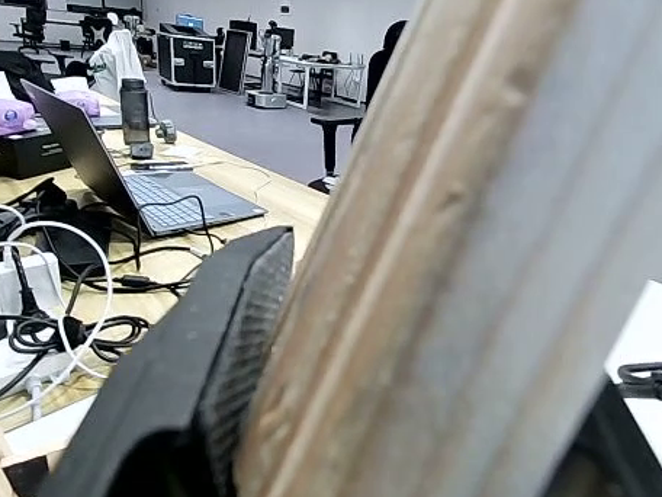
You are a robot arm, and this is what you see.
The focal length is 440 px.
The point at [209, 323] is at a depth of 63 mm.
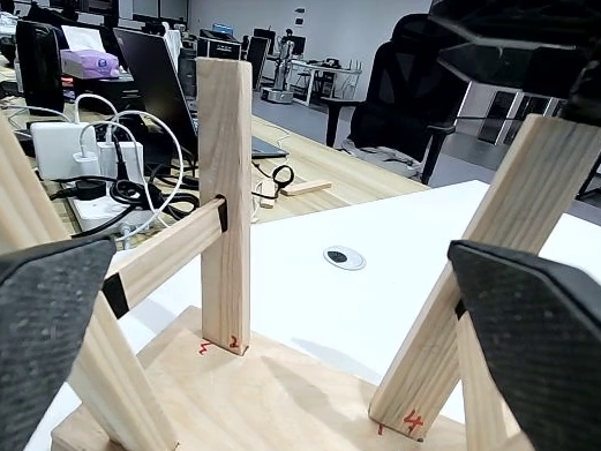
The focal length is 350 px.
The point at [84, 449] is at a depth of 188 mm.
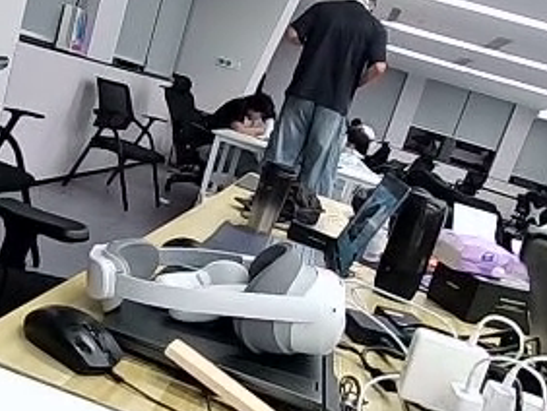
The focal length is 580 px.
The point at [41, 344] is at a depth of 531 mm.
